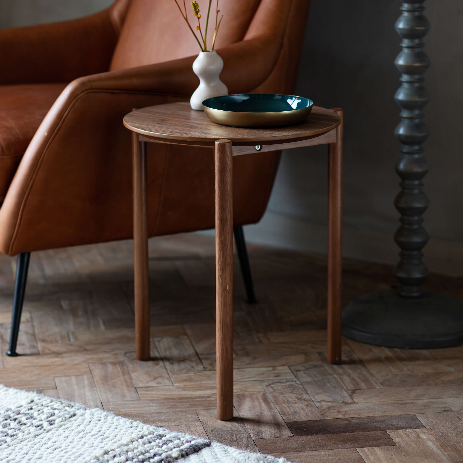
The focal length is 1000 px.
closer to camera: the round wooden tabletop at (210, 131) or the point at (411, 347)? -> The round wooden tabletop at (210, 131)
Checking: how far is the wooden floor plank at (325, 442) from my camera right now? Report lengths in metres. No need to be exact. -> 1.81 metres
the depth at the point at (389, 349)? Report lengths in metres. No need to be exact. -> 2.18 metres
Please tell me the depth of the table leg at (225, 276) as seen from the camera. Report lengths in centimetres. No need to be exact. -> 182 centimetres
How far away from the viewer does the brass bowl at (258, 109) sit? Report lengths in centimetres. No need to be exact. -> 196 centimetres
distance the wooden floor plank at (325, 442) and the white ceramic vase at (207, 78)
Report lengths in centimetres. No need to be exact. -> 74 centimetres
